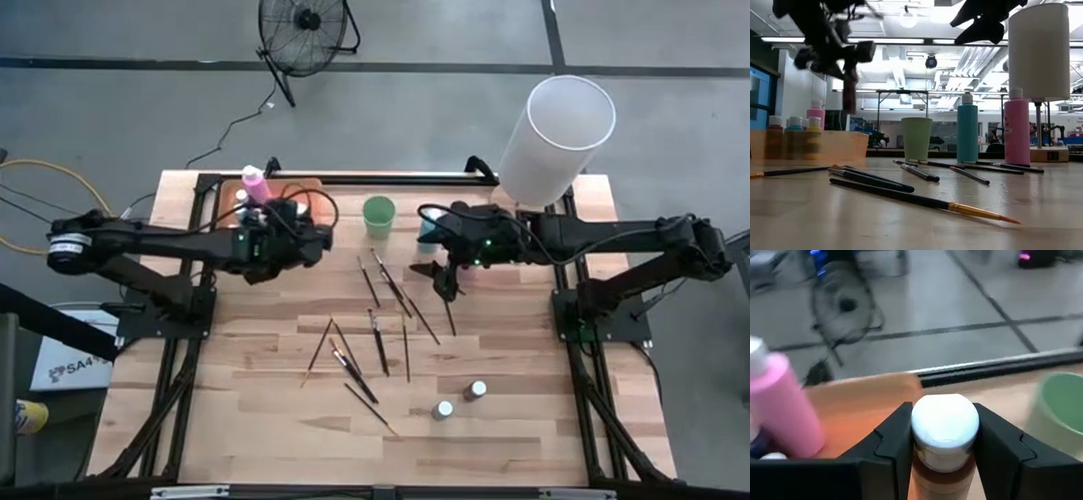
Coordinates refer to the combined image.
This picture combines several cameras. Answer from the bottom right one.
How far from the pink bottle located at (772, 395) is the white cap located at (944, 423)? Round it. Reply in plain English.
It's about 18 cm.
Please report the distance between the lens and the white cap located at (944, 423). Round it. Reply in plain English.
Somewhere near 9 cm.
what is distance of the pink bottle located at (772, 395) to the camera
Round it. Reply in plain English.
Roughly 20 cm from the viewpoint.
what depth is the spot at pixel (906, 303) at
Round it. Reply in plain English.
Roughly 228 cm.
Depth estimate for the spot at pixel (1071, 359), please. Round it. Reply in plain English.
Its depth is about 41 cm.
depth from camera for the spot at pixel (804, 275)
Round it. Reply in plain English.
Maybe 269 cm.
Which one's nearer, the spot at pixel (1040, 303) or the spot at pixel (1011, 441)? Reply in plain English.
the spot at pixel (1011, 441)
